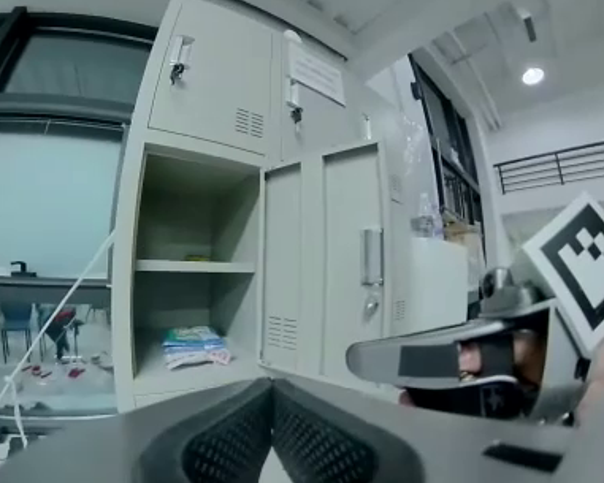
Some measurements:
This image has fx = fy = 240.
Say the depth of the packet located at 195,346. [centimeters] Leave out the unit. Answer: 41.6
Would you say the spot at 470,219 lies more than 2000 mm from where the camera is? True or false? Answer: True.
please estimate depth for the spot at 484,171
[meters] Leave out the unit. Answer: 4.393
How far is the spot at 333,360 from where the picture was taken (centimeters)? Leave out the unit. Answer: 39.2
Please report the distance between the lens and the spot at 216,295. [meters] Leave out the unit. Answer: 0.744
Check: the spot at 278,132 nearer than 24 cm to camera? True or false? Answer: False.
